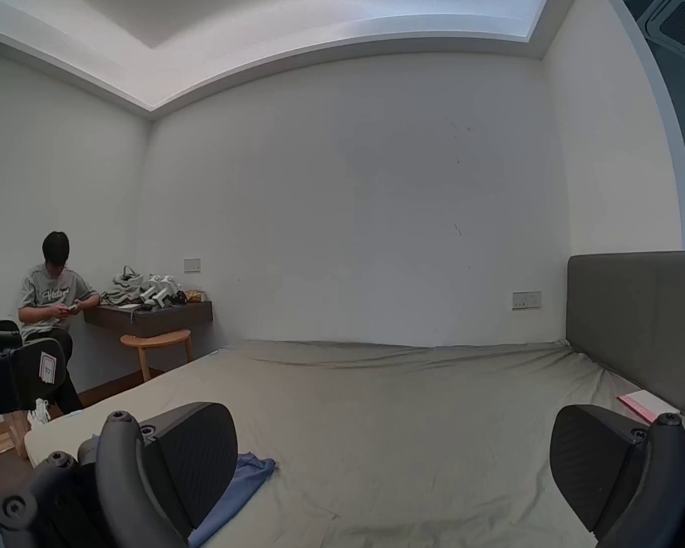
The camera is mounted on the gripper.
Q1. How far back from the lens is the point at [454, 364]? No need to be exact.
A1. About 117 cm

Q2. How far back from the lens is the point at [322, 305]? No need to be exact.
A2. About 163 cm

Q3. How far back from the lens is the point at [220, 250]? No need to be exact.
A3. About 183 cm

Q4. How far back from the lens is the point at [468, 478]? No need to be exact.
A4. About 46 cm

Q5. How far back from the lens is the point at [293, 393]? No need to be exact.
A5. About 100 cm

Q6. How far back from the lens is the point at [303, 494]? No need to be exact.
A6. About 48 cm

